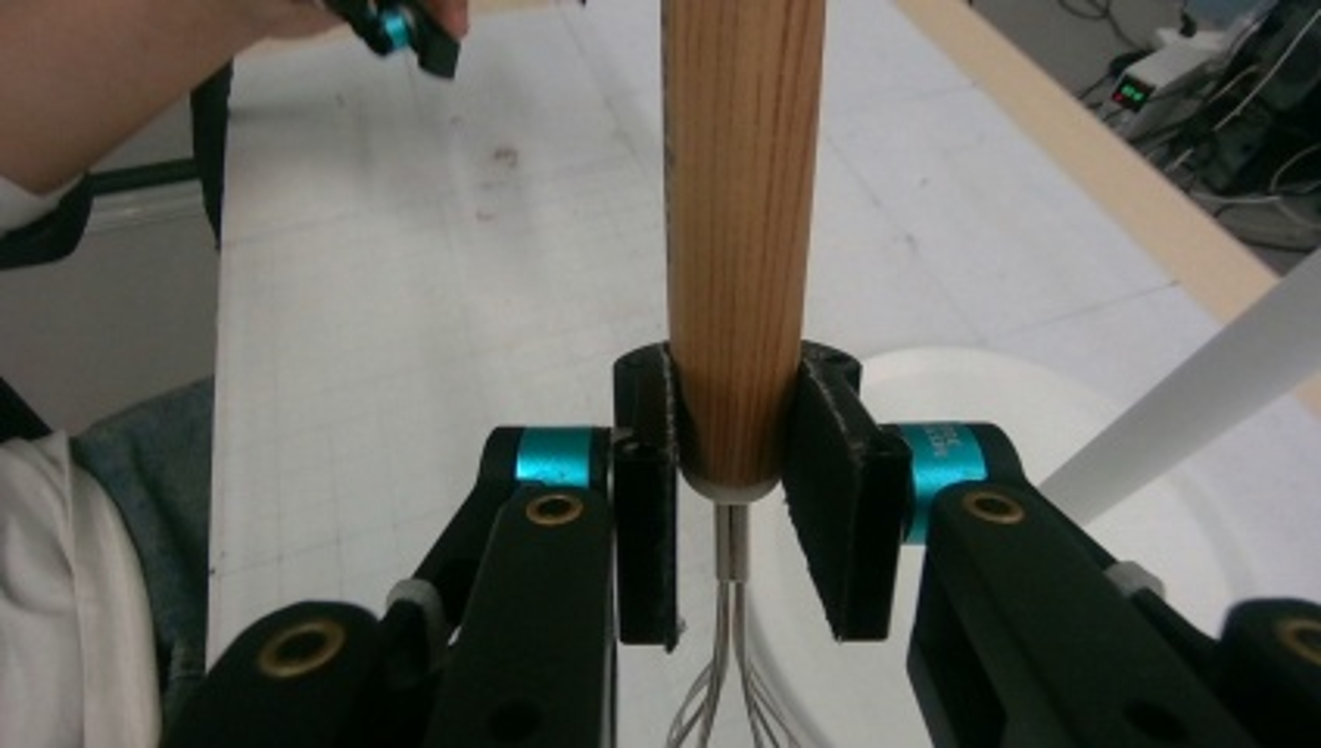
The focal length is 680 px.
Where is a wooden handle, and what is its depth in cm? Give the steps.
Location: (749, 338)
Opposite edges: (671, 250), (805, 250)
Size in the image = 805 - 671 = 134 px
Physical size ≈ 1.6 cm
Distance from the camera = focal length * physical size / size in the image = 680 * 1.6 / 134 = 8.1 cm
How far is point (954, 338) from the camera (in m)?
0.349
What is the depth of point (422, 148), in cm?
43.1
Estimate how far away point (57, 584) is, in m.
0.345
